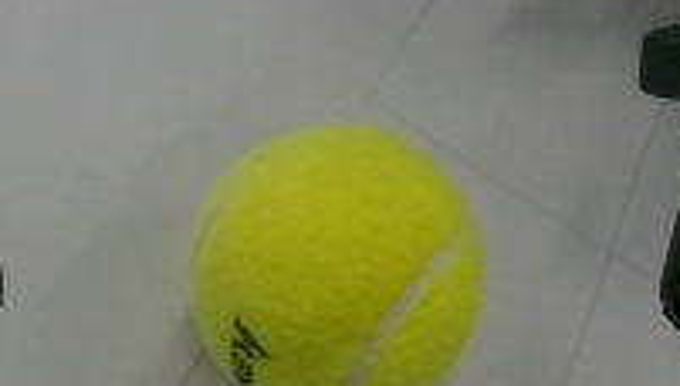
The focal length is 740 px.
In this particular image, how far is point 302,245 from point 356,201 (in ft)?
0.046

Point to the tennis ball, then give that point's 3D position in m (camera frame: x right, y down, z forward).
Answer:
[336,275], at (-0.001, 0.016, 0.139)

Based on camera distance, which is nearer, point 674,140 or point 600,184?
point 600,184

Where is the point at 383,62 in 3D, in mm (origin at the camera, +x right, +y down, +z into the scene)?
(14, -44, 253)

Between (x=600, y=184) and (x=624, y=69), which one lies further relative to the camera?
(x=624, y=69)

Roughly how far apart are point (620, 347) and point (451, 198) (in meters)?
0.101

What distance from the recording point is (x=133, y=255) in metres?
0.191

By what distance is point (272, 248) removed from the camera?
0.462ft

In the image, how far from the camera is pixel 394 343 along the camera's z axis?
143 mm

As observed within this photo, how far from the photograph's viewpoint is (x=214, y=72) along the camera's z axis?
229 mm

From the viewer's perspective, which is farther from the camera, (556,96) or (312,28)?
(556,96)

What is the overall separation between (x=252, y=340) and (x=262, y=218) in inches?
0.96

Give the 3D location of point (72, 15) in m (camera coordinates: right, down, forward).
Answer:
(-0.082, -0.054, 0.223)

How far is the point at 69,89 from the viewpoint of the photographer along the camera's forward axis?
0.209 meters

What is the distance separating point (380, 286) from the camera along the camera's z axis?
0.459 ft

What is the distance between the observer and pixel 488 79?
0.265m

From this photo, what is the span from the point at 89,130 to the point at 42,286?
0.161 ft

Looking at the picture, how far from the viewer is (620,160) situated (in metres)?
0.265
